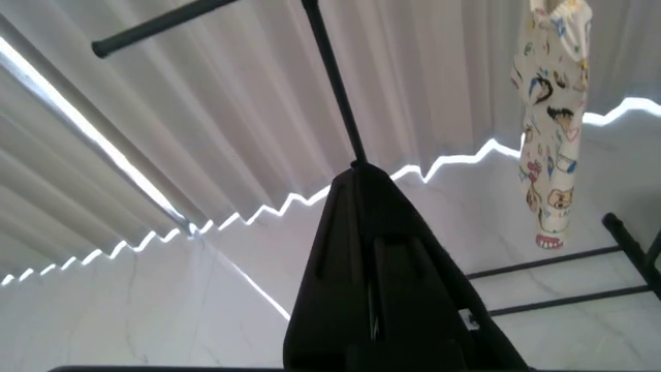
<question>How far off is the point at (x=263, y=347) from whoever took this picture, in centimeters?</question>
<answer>~122.4 centimeters.</answer>
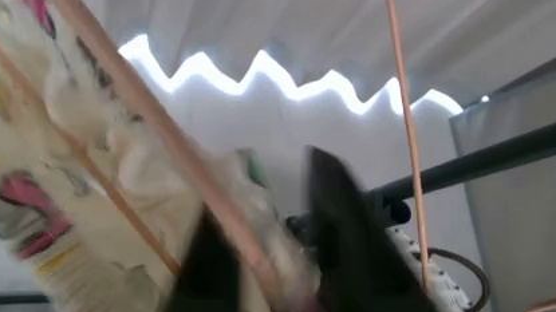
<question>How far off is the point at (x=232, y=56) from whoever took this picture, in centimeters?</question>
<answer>~112.6 centimeters.</answer>
